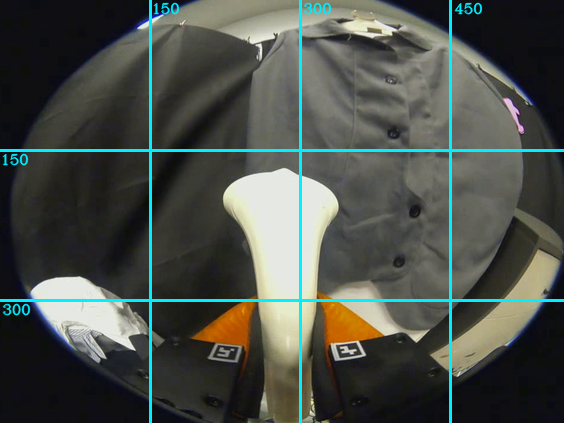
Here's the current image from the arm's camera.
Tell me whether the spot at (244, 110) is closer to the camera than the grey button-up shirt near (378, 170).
No
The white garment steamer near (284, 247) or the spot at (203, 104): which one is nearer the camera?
Going with the white garment steamer near (284, 247).
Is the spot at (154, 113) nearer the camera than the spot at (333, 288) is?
No
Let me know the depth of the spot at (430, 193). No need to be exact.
About 18 cm.
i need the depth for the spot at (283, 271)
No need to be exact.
Roughly 11 cm.
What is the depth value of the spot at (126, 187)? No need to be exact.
Roughly 51 cm.
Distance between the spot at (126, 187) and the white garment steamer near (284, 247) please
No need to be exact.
The distance is about 68 cm.
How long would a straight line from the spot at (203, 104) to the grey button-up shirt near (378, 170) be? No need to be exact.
About 84 cm, straight-line.
